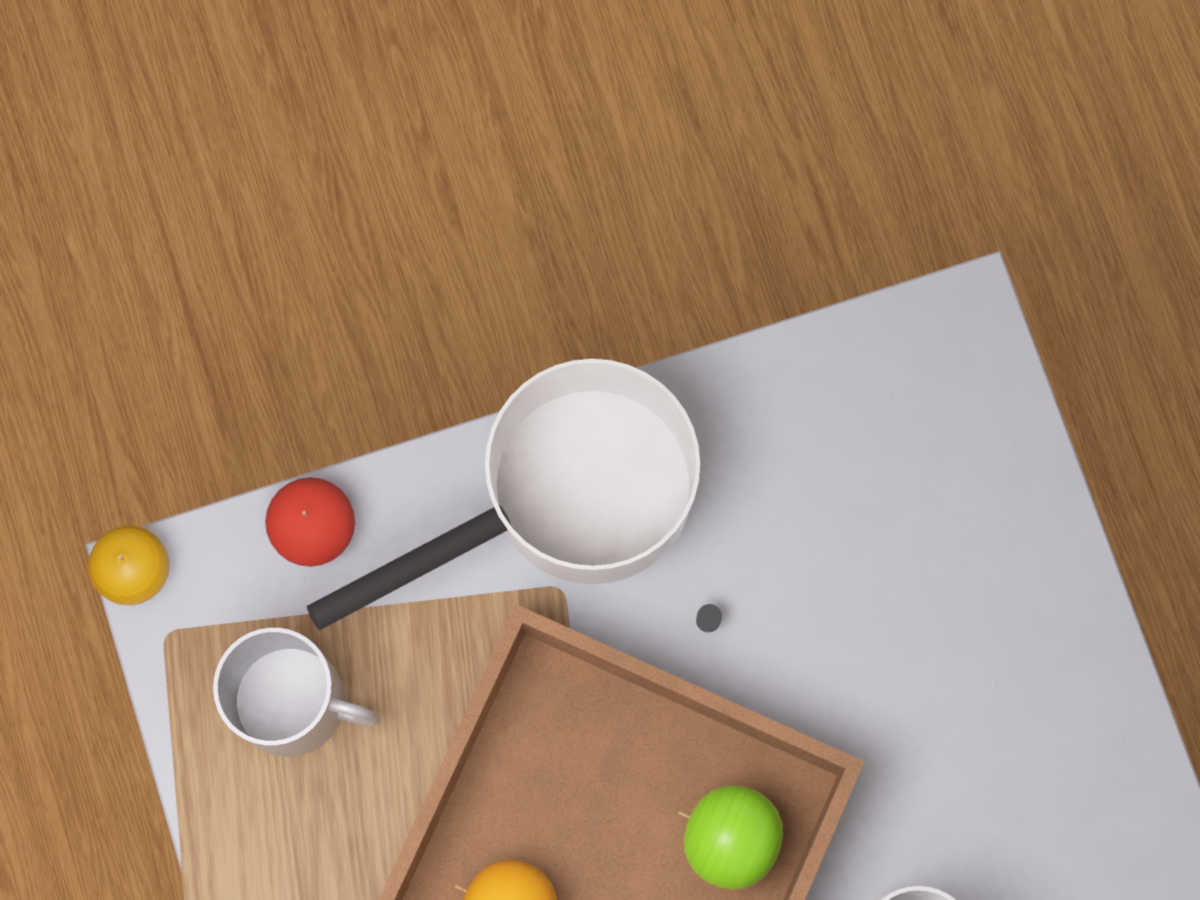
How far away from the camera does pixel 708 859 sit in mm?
1980

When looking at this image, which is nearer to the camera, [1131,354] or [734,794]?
[734,794]

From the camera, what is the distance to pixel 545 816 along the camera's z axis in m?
2.056

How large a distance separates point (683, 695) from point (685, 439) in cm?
21.2

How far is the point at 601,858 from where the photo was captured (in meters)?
2.050

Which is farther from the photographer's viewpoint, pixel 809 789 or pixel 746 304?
pixel 746 304

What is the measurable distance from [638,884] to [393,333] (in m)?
1.041

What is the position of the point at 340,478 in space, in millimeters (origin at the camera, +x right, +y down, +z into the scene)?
(-215, 24, 2115)

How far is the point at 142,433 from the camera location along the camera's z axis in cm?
290.5

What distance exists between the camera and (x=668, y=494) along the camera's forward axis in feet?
6.917

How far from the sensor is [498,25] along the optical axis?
3004 mm

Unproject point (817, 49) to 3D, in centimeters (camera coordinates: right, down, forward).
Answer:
(25.5, -47.0, 299.8)

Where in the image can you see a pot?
(567, 483)

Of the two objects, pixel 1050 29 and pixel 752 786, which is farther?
pixel 1050 29

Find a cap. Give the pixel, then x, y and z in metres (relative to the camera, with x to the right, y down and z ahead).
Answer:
(708, 618), at (0.088, 0.137, 2.069)

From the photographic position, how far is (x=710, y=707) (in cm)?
200.2

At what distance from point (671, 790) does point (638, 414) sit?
1.022 feet

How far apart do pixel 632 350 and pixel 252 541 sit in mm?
902

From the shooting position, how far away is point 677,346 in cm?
292.6
